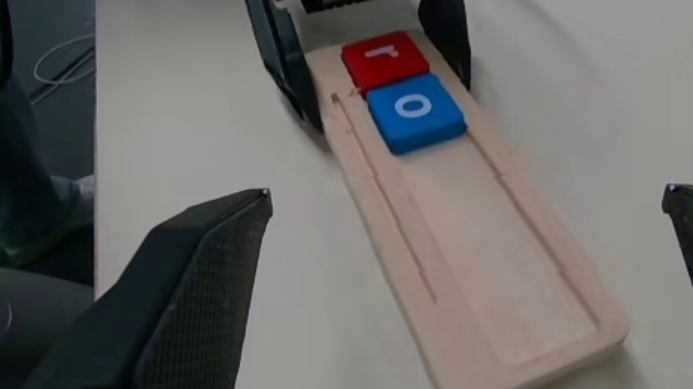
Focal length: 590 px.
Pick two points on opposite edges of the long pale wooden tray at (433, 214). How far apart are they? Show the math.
Actual size ≈ 6.1 cm
Endpoints: (373, 243), (522, 174)
Apparent size = √((522 − 373)² + (243 − 174)²) = 164 px
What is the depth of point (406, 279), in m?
0.194
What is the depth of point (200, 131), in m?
0.245
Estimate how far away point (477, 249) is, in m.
0.202
